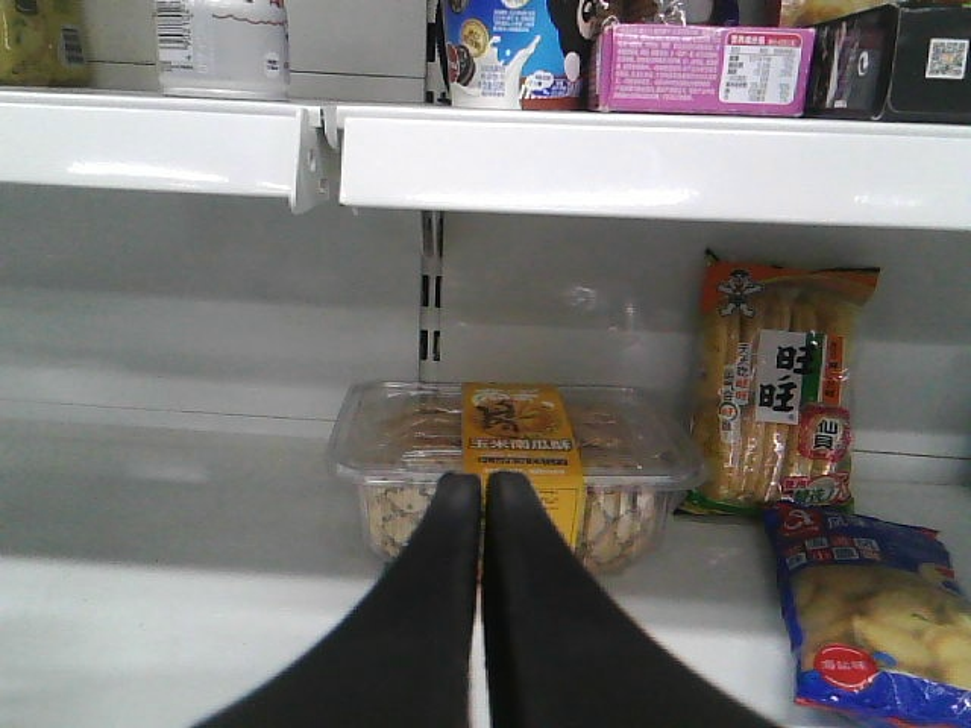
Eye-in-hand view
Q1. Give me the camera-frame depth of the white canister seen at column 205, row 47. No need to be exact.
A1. 29cm

